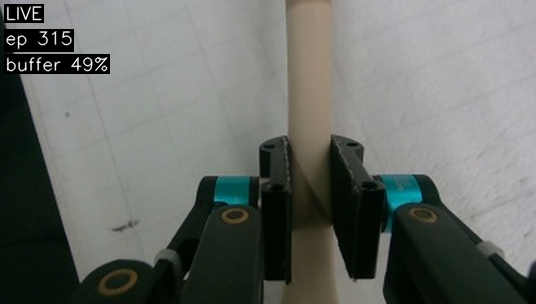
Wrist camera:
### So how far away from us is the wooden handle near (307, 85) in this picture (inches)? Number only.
3.8

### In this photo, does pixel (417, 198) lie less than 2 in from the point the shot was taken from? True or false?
False.

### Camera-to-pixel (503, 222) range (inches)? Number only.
4.6

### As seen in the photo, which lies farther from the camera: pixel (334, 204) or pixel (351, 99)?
pixel (351, 99)

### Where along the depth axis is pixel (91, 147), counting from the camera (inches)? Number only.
5.1

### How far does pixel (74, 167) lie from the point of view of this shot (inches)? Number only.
5.1

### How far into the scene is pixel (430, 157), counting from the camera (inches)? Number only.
4.8

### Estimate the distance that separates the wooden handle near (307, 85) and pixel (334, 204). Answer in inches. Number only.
1.4

